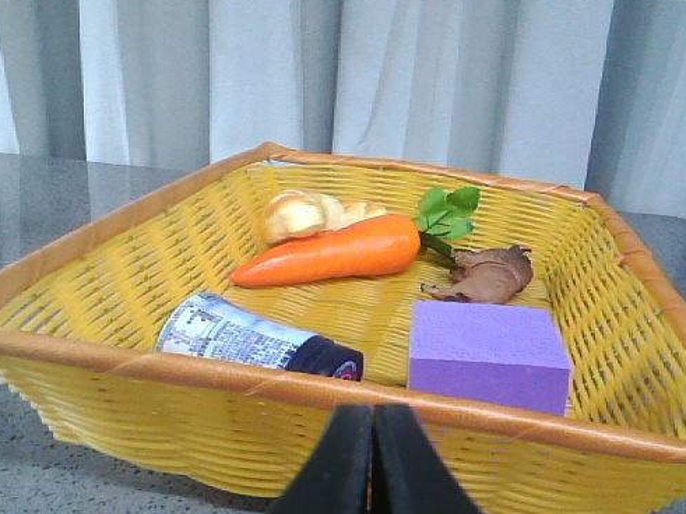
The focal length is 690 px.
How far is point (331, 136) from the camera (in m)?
0.786
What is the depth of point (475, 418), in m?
0.215
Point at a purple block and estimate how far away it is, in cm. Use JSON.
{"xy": [492, 355], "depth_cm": 26.6}
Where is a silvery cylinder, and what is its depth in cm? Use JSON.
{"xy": [253, 340], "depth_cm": 28.6}
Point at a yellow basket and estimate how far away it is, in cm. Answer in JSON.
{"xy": [139, 368], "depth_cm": 22.1}
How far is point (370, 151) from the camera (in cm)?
73.7
